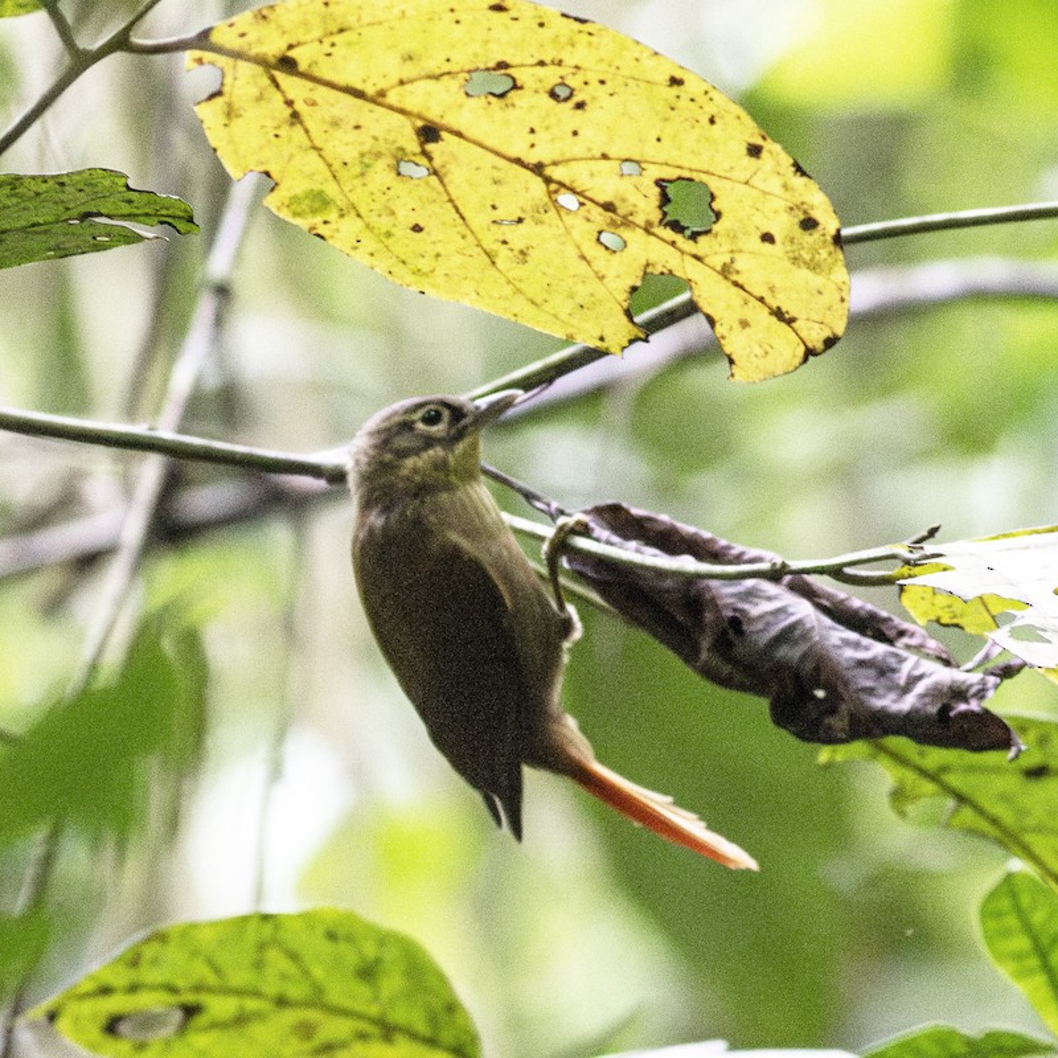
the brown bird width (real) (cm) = 4.6
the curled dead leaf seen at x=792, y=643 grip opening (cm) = 3.5
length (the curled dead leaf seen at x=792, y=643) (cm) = 11.7
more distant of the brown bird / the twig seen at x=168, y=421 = twig
